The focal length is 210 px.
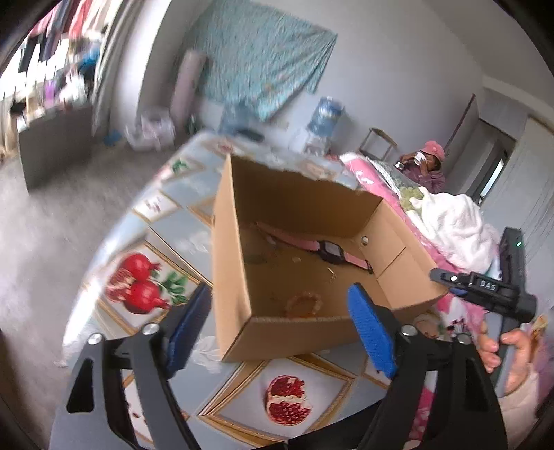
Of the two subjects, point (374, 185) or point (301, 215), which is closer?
point (301, 215)

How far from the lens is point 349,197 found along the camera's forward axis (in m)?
0.35

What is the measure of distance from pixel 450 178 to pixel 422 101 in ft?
4.25

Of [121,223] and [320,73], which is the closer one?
[121,223]

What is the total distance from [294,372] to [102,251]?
0.28 metres

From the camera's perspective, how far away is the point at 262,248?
314 millimetres

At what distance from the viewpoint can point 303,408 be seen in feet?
0.53

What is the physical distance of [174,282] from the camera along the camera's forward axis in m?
0.22

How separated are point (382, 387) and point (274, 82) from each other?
2.08 metres

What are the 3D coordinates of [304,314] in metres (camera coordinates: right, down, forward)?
(0.035, 0.101, 0.253)

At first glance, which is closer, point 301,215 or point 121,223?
point 121,223

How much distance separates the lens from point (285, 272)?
0.975 ft

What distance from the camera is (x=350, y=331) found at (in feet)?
0.56

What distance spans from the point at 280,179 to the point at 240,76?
181.5 cm

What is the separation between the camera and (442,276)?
21.2 cm

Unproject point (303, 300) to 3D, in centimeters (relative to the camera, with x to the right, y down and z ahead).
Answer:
(3.4, 8.8, 26.8)

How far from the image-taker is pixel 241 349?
14.5 cm

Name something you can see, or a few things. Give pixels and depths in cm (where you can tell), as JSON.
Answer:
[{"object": "pink-strapped watch", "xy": [330, 250], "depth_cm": 35.3}, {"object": "white cloth", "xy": [450, 225], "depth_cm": 53.2}, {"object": "person", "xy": [429, 162], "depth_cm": 128.0}, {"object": "open cardboard box", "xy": [311, 214], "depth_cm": 36.1}, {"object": "beaded bracelet", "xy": [304, 304]}, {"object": "water bottle", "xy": [327, 114]}]
